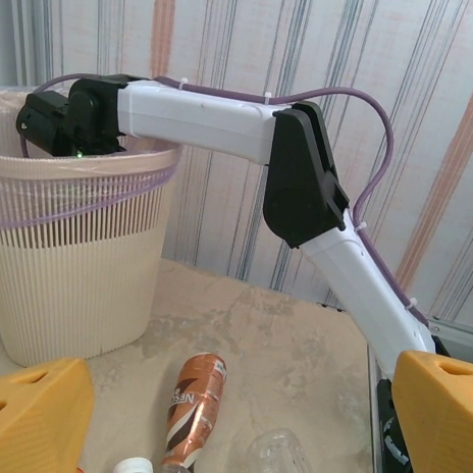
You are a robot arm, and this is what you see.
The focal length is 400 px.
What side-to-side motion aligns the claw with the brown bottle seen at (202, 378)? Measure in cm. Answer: 4.2 centimetres left, approximately.
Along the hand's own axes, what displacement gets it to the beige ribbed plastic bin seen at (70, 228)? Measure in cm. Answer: Move the gripper 17.9 centimetres left, 11.6 centimetres down and 30.8 centimetres forward.
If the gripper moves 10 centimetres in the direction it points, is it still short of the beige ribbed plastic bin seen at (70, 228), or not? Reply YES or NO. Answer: YES
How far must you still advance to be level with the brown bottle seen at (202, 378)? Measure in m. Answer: 0.276 metres more.
